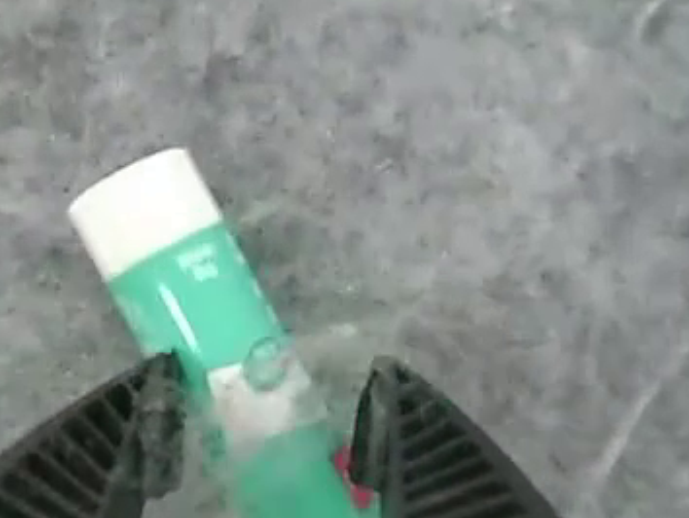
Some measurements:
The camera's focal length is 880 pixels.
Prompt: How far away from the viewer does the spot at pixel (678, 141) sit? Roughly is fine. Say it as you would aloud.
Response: Fifteen centimetres.

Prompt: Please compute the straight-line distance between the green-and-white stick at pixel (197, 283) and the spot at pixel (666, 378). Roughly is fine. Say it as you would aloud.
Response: Eight centimetres.

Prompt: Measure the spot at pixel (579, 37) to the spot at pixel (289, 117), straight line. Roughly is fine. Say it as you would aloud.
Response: Five centimetres.

